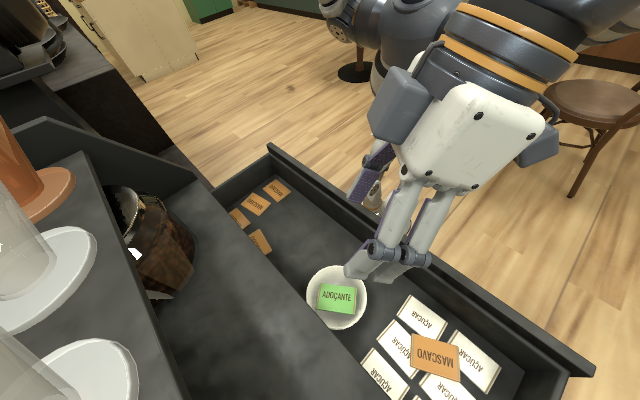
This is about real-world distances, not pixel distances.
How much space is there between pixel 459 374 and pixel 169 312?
376 mm

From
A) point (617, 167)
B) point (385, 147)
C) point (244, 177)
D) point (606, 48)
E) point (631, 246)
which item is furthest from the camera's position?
point (606, 48)

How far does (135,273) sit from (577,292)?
1.64m

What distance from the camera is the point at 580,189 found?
1.37 m

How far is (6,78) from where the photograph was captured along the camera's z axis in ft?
1.10

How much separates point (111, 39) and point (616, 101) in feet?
14.41

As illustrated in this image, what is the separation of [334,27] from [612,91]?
150.9 cm

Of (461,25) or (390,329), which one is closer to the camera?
(461,25)

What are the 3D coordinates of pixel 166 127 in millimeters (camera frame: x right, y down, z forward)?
(-1572, -742, 2327)

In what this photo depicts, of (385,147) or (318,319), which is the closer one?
(385,147)

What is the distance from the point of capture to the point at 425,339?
312 millimetres

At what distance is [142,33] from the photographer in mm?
2801

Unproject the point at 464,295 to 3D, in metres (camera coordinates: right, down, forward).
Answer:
(0.186, 0.123, 0.292)

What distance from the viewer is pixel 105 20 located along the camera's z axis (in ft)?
8.35

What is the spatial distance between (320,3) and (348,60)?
2477 millimetres

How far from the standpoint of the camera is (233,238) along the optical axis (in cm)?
34.7

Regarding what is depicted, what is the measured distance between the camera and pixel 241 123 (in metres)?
2.21

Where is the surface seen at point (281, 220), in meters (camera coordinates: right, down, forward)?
(-0.079, 0.042, 0.469)

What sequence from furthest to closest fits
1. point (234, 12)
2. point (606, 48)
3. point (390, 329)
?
point (234, 12)
point (606, 48)
point (390, 329)

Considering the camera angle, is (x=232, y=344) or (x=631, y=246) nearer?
(x=232, y=344)

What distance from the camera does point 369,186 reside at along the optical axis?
0.25 metres

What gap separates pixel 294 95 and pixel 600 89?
2.19m

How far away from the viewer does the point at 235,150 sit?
197.1 centimetres
